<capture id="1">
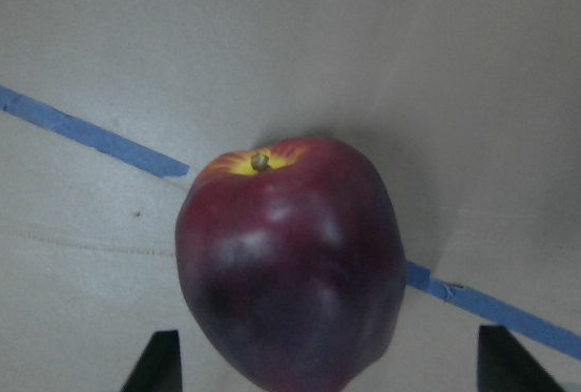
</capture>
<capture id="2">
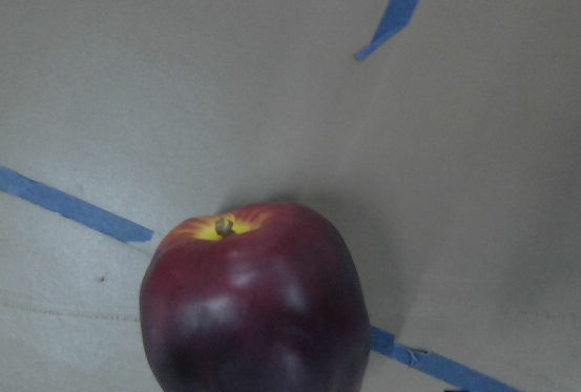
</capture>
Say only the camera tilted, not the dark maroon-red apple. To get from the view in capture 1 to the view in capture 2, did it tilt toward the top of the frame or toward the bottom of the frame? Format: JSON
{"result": "toward the top of the frame"}
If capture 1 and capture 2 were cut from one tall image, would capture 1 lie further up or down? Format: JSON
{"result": "down"}
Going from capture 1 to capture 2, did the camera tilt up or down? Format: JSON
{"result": "up"}
